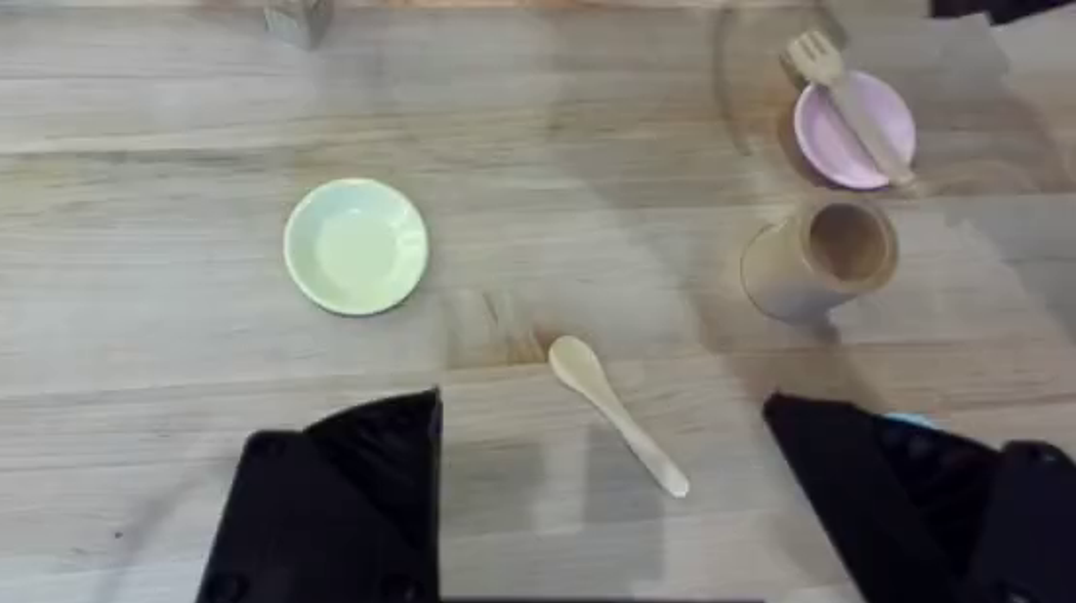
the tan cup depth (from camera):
40.9 centimetres.
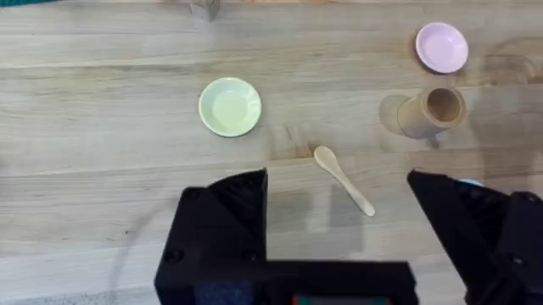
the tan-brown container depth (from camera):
40.7 centimetres.
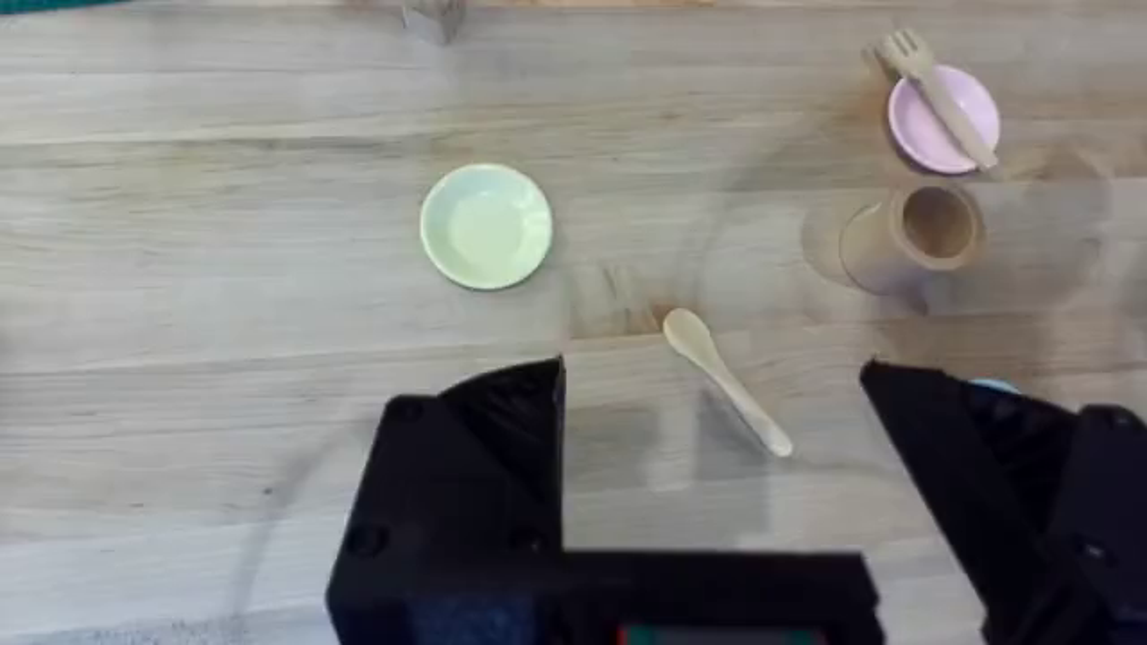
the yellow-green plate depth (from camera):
40.4 centimetres.
